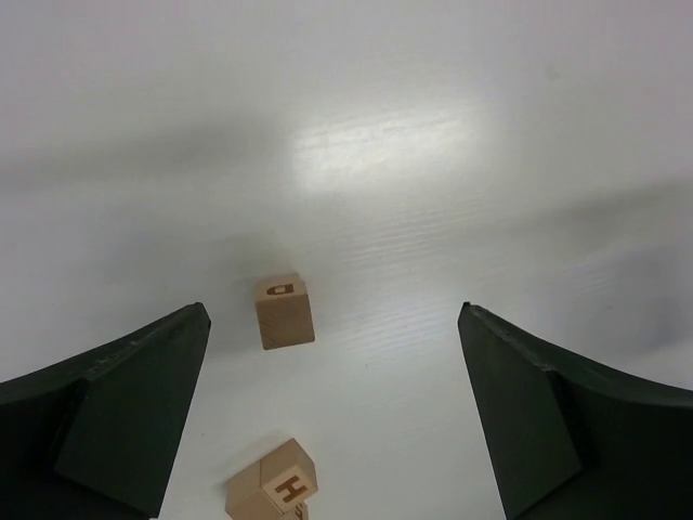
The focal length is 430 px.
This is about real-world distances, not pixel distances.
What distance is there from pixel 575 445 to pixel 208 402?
0.912ft

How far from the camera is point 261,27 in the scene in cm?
25.8

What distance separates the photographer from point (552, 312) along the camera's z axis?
13.31 inches

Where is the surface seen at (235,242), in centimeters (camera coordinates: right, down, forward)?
(-7.7, -1.2, 28.3)

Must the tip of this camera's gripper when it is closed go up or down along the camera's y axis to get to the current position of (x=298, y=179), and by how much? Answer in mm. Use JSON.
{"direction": "up", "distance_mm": 72}

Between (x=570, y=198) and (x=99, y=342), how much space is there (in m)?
0.35

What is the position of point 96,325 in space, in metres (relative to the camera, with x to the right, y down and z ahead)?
(-0.168, 0.043, 0.278)

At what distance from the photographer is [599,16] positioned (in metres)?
0.29

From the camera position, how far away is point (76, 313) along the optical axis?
274 millimetres

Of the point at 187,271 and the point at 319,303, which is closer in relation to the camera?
the point at 187,271

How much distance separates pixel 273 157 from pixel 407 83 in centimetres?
10.1

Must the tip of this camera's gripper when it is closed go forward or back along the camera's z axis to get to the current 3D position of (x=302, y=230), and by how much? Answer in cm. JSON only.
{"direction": "forward", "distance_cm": 14.0}

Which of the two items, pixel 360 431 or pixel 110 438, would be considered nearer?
pixel 110 438

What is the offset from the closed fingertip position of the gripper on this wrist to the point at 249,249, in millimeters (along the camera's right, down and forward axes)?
(-61, -26, 136)

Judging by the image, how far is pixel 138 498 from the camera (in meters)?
0.10

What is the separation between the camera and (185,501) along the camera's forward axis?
1.037ft

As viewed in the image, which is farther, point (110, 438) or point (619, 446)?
point (110, 438)

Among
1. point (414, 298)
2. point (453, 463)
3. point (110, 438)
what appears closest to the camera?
point (110, 438)

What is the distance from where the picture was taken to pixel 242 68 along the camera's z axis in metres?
0.26

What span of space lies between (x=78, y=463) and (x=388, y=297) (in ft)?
0.81

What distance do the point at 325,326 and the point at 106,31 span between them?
8.96 inches

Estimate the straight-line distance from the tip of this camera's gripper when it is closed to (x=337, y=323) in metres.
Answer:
0.16

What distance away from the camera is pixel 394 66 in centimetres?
27.6

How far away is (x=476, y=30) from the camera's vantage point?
0.920ft

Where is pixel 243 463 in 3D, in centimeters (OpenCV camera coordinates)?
(-8.1, 15.3, 31.8)

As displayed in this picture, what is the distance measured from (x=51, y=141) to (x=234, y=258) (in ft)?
0.42

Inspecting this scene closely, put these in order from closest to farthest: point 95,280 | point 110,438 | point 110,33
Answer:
point 110,438, point 110,33, point 95,280
